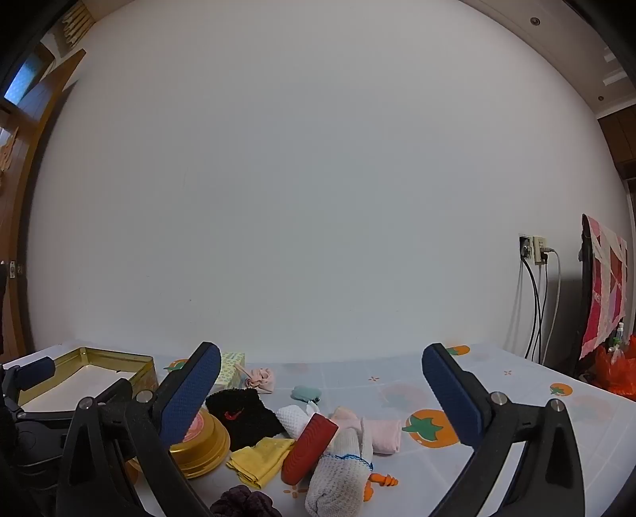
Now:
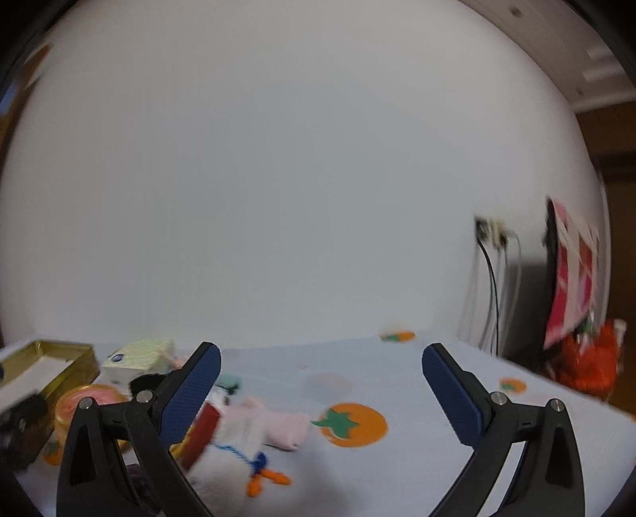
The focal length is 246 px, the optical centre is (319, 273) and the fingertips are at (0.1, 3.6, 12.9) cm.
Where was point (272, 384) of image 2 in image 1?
[355, 396]
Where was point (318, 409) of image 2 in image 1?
[404, 417]
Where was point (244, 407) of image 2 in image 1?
[340, 418]
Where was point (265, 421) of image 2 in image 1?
[371, 429]
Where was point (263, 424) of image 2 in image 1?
[371, 432]
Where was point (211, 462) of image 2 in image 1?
[335, 471]
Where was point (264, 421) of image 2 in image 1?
[370, 430]
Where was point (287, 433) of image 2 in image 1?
[390, 439]
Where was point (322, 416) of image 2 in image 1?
[407, 423]
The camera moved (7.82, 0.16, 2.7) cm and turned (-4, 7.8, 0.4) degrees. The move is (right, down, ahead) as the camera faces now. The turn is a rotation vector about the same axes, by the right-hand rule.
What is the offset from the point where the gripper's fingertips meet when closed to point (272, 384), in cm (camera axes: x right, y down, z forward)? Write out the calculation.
Same point in image 1: (355, 396)
Lens distortion: too large to triangulate
Estimated depth ≈ 35.0 cm
Right of the camera ≈ -7.2 cm
Down from the camera ≈ 17.2 cm
From the fingertips = (right, down, depth) - fingertips = (-7.2, 17.2, 35.0) - (0.1, 3.6, 12.9) = (-7.3, 13.6, 22.1) cm
Between the fingers? no
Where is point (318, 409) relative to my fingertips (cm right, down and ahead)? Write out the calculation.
Same point in image 1: (404, 417)
Lens distortion: too large to triangulate
Estimated depth ≈ 28.3 cm
Right of the camera ≈ 0.0 cm
Down from the camera ≈ 17.6 cm
From the fingertips = (right, down, depth) - fingertips = (0.0, 17.6, 28.3) - (0.1, 3.6, 12.9) = (-0.1, 14.0, 15.4) cm
Between the fingers? no
